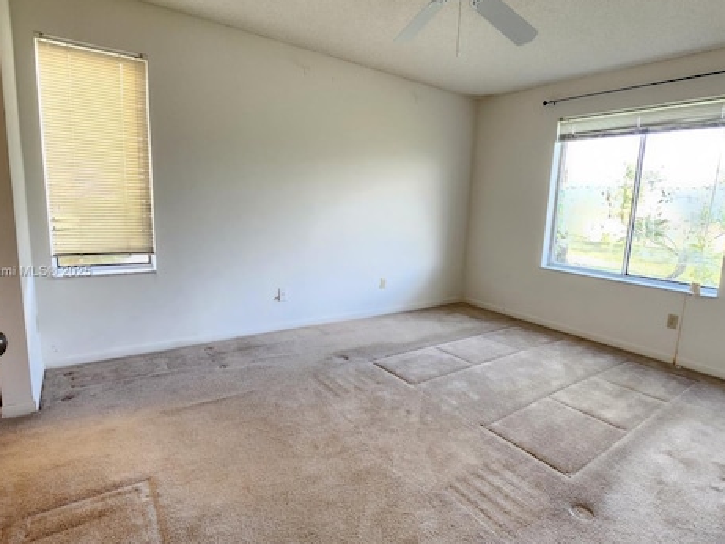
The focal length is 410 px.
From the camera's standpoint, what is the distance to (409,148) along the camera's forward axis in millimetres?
4481

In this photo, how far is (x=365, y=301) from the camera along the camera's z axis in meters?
4.48

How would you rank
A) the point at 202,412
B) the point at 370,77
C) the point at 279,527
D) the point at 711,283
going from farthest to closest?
the point at 370,77 > the point at 711,283 > the point at 202,412 > the point at 279,527

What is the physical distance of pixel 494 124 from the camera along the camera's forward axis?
4684 millimetres

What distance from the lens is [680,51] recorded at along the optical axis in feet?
9.90

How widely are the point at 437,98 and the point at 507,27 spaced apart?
2423mm

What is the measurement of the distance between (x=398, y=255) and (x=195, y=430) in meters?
2.87

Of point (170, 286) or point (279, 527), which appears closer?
point (279, 527)

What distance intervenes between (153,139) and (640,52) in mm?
3771

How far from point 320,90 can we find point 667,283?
3519mm

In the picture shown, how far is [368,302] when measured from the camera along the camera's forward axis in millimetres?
4511

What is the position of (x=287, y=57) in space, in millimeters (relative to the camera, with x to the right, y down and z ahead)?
(-624, -1816, 3567)

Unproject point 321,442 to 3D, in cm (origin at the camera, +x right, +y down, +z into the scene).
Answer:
(-20, 89, 217)

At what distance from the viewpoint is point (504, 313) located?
4.72 m

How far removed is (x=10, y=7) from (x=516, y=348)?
424 centimetres

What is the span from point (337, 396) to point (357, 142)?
252 cm

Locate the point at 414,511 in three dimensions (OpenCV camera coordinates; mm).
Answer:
(220, 991, 1699)

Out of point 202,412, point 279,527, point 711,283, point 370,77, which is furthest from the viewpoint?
point 370,77

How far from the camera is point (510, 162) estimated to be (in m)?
4.54

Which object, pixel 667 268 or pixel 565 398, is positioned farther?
pixel 667 268

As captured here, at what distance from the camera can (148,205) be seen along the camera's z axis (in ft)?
10.6

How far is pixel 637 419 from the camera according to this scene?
2.41m

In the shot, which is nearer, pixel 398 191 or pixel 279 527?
pixel 279 527
